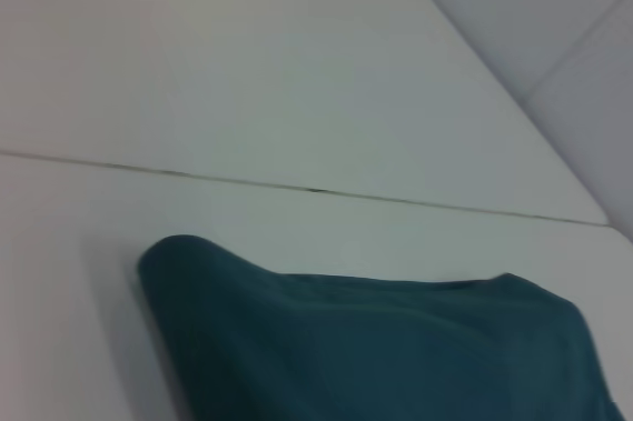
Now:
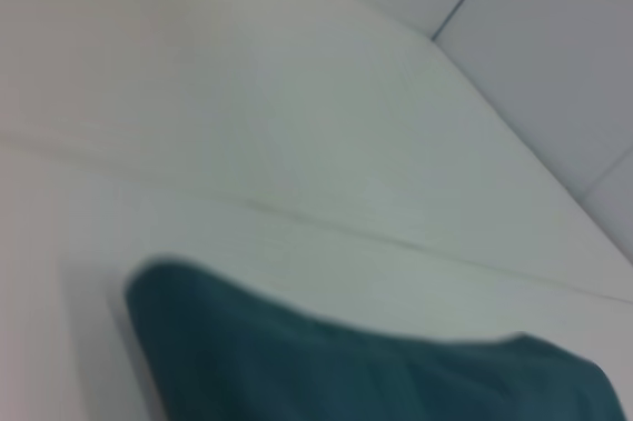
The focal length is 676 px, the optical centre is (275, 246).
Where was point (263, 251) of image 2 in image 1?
[123, 230]
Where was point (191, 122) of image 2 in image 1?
[39, 62]
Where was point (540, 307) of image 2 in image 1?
[466, 244]
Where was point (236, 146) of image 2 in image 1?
[100, 88]
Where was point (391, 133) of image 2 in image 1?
[309, 47]
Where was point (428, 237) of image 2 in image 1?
[343, 177]
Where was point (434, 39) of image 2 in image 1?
out of view
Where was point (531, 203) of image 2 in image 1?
[468, 115]
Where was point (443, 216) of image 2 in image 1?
[363, 146]
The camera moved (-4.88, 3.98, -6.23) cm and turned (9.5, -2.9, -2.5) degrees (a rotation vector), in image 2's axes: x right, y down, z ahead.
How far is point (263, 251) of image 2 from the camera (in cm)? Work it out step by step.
In image 1: (123, 230)
Lens distortion: small
Corrected for the turn = (123, 230) rotated by (-9.5, 2.9, 2.5) degrees = (156, 336)
Parallax in x = 156 − 263 = -107 px
Pixels from centre = 156 − 275 = -119 px
Depth = (focal length × move right − pixels from centre × move ahead) / parallax = (676 × (-4.88) − (-119) × (-6.23)) / (-107) = (-3298.88 − 741.37) / (-107) = -4040.25 / (-107) = 37.8 cm
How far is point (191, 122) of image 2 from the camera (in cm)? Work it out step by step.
In image 1: (39, 62)
Lens distortion: small
Corrected for the turn = (39, 62) rotated by (-9.5, 2.9, 2.5) degrees = (89, 171)
Parallax in x = 89 − 191 = -102 px
Pixels from centre = 89 − 275 = -186 px
Depth = (focal length × move right − pixels from centre × move ahead) / parallax = (676 × (-4.88) − (-186) × (-6.23)) / (-102) = (-3298.88 − 1158.78) / (-102) = -4457.66 / (-102) = 43.7 cm
